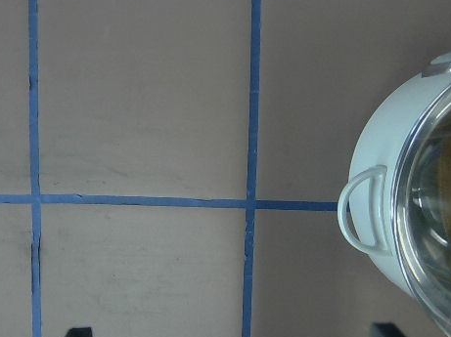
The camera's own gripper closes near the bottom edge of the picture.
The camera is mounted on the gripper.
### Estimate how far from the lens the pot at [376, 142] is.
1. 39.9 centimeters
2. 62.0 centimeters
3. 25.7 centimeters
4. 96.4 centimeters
1

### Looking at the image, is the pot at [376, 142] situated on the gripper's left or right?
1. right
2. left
1

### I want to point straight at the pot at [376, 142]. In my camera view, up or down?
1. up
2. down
1

